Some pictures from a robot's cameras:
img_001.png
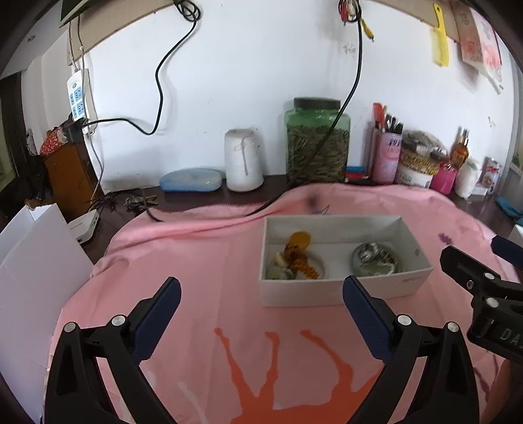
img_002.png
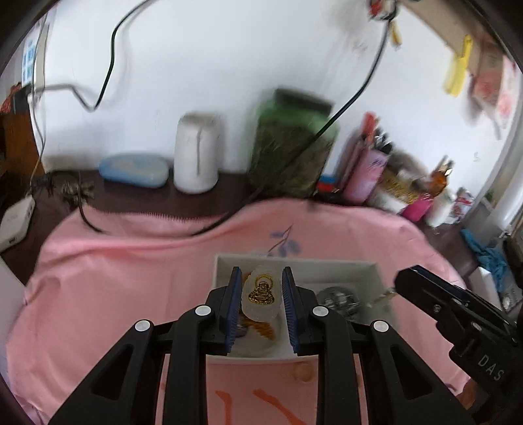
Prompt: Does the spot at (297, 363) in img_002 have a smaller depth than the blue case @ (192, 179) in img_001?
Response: Yes

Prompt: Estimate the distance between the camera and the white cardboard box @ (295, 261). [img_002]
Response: 0.194 m

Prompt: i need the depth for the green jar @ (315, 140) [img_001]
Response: 0.311 m

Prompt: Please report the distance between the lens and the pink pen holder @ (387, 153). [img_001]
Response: 0.331 m

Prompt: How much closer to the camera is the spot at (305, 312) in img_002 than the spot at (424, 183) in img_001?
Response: 0.247 m

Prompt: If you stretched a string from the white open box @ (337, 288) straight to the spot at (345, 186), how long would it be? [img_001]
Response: 0.222 m

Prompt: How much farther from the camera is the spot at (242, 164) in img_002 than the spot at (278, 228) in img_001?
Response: 0.113 m

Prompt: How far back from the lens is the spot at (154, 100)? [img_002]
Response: 0.250 m

